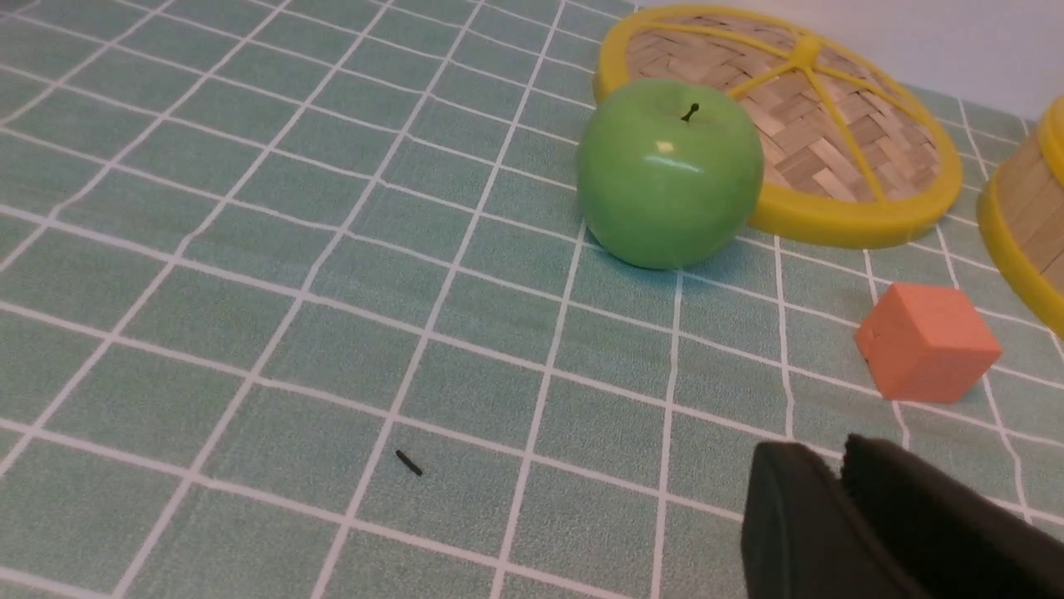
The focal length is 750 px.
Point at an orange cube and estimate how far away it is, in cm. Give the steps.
Position in the image: (928, 348)
Edge pixels: (887, 291), (960, 397)
Size in the image = √((960 - 887)² + (397 - 291)²) = 129 px
Real size ≈ 5.4 cm
Depth = focal length · real size / size in the image = 750 · 5.4 / 129 = 31.4 cm
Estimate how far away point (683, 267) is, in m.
0.342
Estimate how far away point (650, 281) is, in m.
0.331
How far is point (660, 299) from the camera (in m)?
0.324
